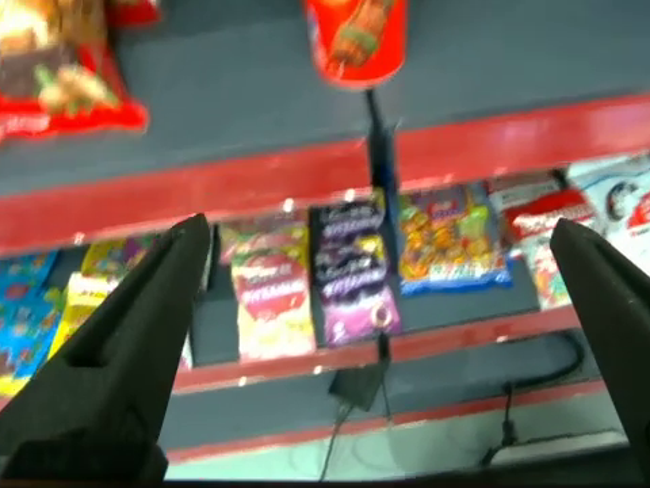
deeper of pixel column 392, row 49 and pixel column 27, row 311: pixel column 27, row 311
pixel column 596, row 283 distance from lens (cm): 10.4
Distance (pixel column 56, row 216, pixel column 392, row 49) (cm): 25.1
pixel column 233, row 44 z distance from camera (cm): 34.6
